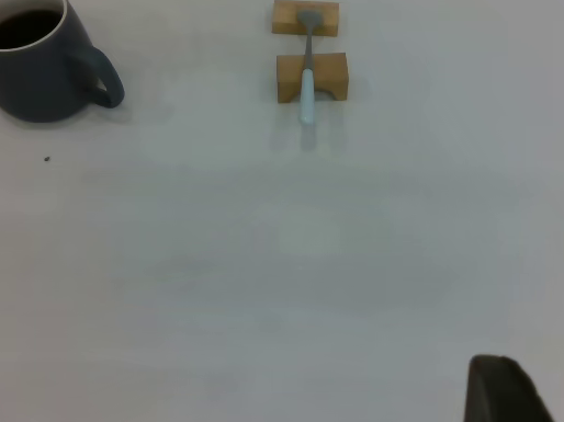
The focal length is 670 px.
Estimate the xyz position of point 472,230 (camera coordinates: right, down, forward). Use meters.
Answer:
(0.152, 0.016, 0.532)

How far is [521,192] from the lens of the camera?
55.0 centimetres

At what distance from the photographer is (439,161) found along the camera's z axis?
56.3cm

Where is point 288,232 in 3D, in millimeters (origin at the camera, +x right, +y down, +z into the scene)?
(5, 17, 528)

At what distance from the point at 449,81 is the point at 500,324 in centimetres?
23.0

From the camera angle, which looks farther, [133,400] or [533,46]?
[533,46]

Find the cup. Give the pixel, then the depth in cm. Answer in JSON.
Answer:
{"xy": [29, 72], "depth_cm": 52.2}

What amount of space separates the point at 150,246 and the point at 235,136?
0.397 feet

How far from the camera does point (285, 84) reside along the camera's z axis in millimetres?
573

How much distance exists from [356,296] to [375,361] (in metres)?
0.051

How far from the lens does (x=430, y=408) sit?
0.464 m

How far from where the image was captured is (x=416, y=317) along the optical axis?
496 mm

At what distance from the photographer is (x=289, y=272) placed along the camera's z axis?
0.512 m

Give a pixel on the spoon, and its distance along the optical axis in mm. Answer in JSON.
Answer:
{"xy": [307, 88], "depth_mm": 557}

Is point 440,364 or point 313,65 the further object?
point 313,65

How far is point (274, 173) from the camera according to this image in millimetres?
554

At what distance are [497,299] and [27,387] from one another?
345 millimetres

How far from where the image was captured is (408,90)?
23.56 inches
